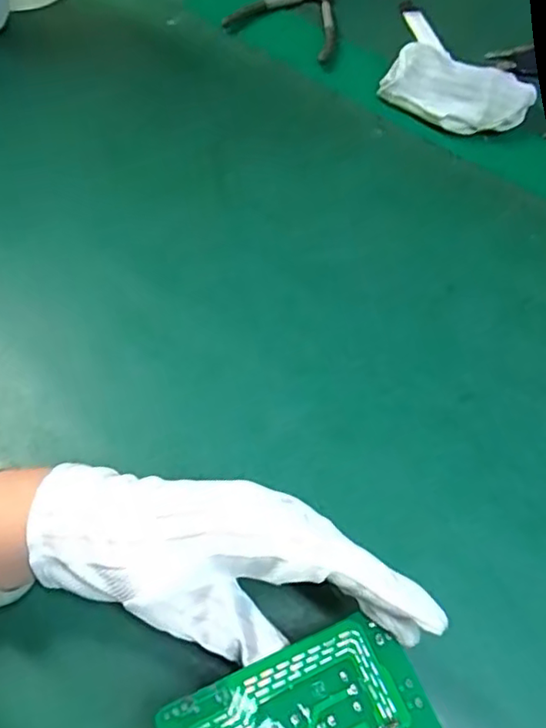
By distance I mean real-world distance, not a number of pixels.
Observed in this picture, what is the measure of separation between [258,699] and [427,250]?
0.34 m

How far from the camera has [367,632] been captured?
0.907 feet

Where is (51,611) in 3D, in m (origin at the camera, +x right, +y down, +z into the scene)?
(-0.115, 0.129, 0.317)

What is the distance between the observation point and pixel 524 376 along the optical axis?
16.31 inches

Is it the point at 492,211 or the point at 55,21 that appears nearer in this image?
the point at 492,211

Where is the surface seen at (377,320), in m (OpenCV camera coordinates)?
(0.075, -0.031, 0.429)

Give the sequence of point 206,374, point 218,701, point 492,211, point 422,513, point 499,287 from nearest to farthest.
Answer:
1. point 218,701
2. point 422,513
3. point 206,374
4. point 499,287
5. point 492,211

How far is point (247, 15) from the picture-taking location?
0.60m

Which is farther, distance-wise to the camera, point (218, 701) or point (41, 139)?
point (41, 139)

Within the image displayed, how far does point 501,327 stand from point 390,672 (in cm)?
25.7

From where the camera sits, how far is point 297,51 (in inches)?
22.45

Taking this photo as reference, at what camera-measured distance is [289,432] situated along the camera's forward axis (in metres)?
0.38

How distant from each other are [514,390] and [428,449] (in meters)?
0.08

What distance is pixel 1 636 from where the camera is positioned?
0.31 metres

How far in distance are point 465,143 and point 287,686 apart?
46.7 centimetres

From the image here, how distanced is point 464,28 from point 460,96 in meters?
0.21

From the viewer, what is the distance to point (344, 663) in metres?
0.27

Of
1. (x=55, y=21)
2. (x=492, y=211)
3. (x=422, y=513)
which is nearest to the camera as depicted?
(x=422, y=513)

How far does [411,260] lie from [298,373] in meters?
0.14

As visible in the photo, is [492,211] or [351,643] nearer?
[351,643]

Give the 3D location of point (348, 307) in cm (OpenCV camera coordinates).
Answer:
(5.5, -4.0, 43.3)

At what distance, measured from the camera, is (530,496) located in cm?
37.0

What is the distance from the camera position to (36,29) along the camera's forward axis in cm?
57.5
